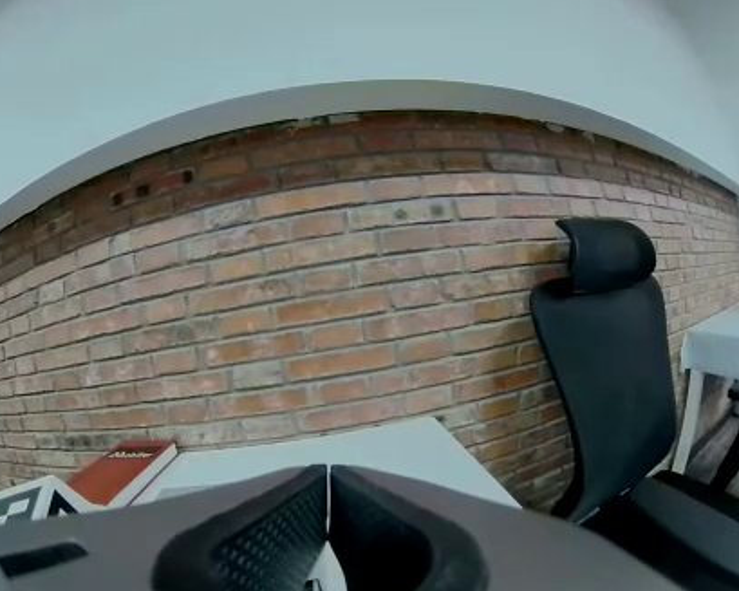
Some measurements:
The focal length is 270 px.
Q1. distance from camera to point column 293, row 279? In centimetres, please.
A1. 53.2 cm

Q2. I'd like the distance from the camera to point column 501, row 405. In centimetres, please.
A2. 59.8 cm

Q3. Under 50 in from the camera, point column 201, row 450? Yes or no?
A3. Yes

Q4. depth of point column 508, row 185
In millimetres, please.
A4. 617 mm

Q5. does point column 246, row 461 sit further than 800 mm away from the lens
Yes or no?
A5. No

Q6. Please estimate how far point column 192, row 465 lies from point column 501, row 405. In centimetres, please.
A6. 70.6 cm

